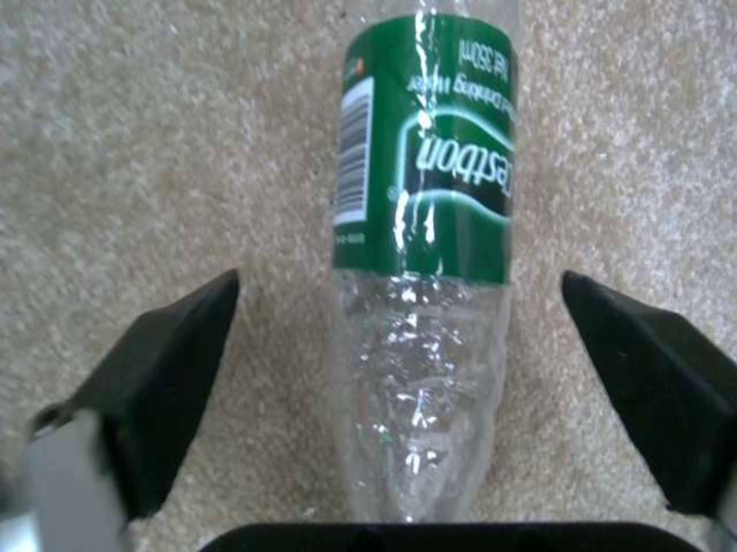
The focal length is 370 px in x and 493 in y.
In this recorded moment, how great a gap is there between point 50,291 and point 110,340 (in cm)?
2.1

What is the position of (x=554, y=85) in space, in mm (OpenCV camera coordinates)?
(89, -67, 175)

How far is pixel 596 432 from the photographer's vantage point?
0.554 feet

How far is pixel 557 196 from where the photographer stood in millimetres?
171

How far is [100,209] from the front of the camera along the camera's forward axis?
4.83 inches

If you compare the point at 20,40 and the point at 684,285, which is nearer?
the point at 20,40

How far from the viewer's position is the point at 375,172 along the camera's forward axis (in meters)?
0.10

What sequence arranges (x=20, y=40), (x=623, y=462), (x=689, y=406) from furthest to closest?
(x=623, y=462) > (x=20, y=40) > (x=689, y=406)

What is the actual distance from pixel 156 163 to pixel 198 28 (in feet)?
0.13

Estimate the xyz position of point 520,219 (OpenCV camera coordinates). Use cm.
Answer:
(6.7, -1.9, 16.4)

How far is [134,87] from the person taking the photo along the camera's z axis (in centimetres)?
12.7

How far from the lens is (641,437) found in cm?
9.1

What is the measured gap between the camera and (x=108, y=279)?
0.403 feet

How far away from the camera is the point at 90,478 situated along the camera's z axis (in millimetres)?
62

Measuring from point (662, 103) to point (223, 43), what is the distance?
8.66 inches

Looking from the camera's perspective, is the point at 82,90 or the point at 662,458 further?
the point at 82,90

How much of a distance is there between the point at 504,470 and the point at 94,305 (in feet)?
0.52

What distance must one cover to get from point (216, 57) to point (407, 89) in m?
0.08

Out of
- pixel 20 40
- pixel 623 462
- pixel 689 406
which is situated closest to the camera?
pixel 689 406

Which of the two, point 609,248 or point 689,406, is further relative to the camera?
point 609,248

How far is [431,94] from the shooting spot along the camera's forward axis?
98 mm

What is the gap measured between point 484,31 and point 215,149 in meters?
0.09

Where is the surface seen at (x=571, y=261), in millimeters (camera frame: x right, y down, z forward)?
(94, -5, 171)
